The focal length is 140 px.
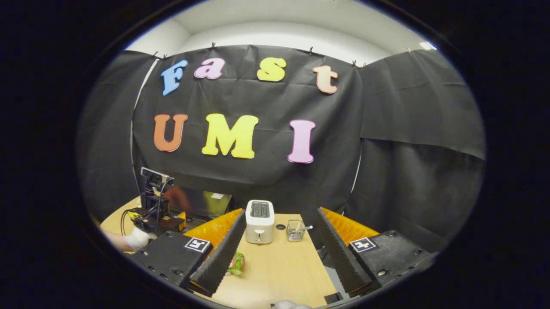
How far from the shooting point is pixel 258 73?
79.5 centimetres

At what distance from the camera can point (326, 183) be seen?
884mm

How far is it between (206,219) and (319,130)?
82.0cm

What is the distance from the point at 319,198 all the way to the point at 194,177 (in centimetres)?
87.3

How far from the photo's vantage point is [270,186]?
0.854m

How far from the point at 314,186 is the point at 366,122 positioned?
641 mm

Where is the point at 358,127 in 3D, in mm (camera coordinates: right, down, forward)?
(593, -252, 858)

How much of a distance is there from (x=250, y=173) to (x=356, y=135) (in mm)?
797

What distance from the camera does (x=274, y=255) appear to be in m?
0.431

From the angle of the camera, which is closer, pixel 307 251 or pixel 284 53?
pixel 307 251

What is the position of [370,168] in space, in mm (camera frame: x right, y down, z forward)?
(612, 76, 753)

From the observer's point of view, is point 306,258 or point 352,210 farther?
point 352,210

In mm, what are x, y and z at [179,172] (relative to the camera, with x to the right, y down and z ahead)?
(-683, 120, 796)

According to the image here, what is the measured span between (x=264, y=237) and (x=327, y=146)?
2.347ft

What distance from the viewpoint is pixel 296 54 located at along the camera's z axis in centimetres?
80.1

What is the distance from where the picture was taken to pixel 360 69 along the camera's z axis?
2.682 ft

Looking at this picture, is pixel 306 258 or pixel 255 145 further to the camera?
pixel 255 145

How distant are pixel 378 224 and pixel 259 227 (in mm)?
699

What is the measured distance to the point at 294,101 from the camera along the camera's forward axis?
0.826 meters

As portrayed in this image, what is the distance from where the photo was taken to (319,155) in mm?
869

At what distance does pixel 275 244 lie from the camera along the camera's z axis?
0.504 m
